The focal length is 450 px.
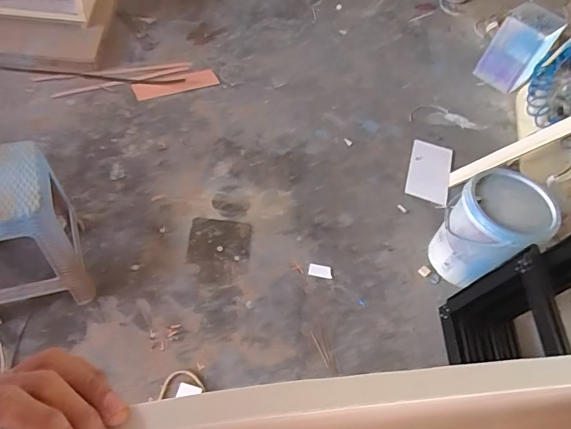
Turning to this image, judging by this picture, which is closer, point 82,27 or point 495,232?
point 495,232

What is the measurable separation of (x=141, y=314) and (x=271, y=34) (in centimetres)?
163.6

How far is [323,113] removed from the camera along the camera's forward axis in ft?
6.966

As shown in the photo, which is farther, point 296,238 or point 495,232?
point 296,238

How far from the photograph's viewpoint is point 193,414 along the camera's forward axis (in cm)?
23.7

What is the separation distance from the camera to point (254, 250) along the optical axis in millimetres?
1665

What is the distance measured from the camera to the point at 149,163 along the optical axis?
181.9 centimetres

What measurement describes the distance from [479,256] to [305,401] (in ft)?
4.670

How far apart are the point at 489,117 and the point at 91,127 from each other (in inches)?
71.97

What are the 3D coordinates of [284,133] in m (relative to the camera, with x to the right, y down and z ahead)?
(-0.008, -0.359, 2.013)

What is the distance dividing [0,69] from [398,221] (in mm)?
1927

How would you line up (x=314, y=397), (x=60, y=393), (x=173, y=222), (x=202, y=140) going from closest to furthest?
(x=60, y=393) → (x=314, y=397) → (x=173, y=222) → (x=202, y=140)

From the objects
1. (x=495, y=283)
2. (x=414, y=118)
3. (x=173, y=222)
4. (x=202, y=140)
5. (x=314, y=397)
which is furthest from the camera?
(x=414, y=118)

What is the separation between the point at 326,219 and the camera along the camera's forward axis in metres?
1.803

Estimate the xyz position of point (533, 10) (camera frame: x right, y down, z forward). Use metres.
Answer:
(1.135, -0.933, 2.213)

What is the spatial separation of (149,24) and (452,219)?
5.972 ft

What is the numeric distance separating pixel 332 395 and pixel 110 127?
190.5cm

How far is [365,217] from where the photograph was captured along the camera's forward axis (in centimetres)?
182.4

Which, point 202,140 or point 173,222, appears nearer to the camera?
point 173,222

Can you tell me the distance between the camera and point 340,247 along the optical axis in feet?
5.696

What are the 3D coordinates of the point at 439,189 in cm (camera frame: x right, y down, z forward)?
(63.5, -10.1, 192.1)

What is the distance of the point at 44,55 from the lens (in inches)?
80.13

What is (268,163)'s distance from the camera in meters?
1.920
